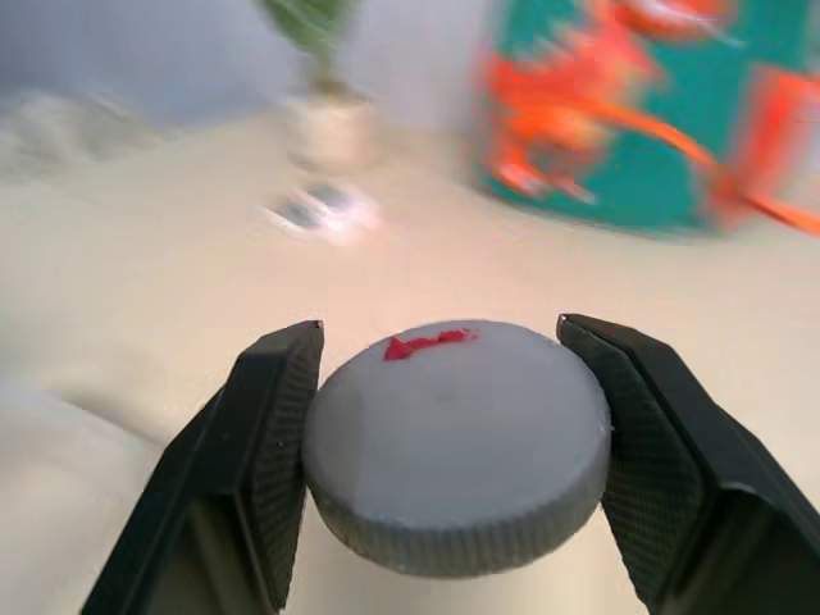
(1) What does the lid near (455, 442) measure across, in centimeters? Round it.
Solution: The lid near (455, 442): about 4 centimeters.
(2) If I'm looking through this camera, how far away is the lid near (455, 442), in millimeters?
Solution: Approximately 69 millimeters.
